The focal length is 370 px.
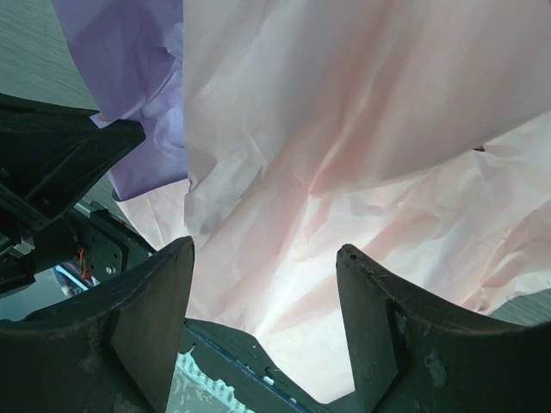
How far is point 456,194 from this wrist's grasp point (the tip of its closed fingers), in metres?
0.112

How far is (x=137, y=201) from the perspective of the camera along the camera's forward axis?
279mm

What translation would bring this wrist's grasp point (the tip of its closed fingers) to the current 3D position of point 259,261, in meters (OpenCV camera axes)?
(-0.006, 0.021, 0.109)

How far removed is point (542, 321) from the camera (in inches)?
9.26

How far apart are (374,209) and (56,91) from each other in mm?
385

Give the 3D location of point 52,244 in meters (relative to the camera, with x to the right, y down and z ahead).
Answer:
(-0.253, 0.044, 0.416)

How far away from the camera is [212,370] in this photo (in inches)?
15.62

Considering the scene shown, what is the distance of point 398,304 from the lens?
0.276ft

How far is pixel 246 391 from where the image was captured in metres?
0.379

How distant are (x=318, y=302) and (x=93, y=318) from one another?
21.7 centimetres

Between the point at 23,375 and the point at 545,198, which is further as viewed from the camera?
the point at 545,198

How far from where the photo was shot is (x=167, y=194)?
286 mm

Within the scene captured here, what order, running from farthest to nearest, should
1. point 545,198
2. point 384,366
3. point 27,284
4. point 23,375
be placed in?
point 27,284 → point 545,198 → point 384,366 → point 23,375

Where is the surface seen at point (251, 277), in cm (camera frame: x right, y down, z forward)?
(-1.7, 5.1, 26.5)

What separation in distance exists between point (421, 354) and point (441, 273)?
0.153m

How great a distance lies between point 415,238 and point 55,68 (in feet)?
1.350

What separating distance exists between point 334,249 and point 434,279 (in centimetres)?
6.3

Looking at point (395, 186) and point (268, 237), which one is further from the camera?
point (268, 237)

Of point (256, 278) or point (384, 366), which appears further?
point (256, 278)

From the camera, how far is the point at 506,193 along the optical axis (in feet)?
0.608

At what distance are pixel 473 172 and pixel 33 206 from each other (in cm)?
23.8

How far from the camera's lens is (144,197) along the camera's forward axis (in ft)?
0.917

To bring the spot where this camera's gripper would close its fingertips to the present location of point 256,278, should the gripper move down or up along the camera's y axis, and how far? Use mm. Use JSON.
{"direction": "down", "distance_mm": 34}

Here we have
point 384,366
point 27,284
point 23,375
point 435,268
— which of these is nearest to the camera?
point 23,375

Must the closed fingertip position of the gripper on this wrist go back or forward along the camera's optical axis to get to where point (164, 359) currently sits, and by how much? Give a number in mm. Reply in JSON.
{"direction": "back", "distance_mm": 39}

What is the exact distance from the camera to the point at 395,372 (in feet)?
0.263

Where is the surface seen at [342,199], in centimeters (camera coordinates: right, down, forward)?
(4.0, -0.4, 22.6)
